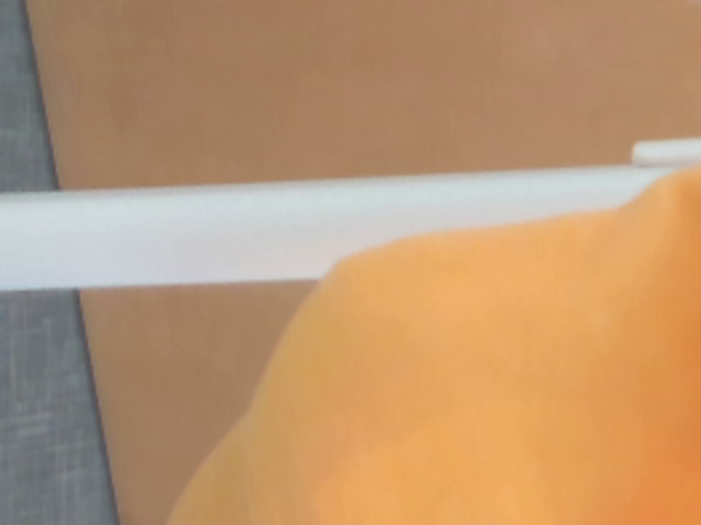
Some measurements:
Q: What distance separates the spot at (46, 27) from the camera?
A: about 2.23 meters
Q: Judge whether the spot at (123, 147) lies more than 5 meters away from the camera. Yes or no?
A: no
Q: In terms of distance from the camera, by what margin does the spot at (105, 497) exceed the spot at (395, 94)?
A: about 0.41 meters
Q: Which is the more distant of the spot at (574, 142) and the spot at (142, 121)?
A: the spot at (142, 121)
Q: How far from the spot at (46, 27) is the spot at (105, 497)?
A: about 0.67 meters
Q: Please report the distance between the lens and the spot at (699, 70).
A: about 1.78 meters
